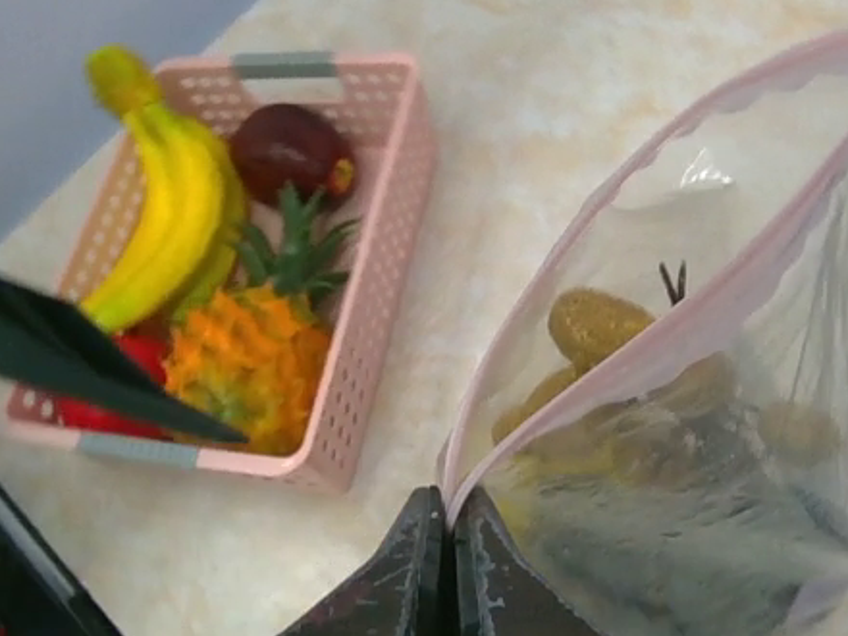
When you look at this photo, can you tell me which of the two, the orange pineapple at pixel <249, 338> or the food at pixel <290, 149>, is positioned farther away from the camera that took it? food
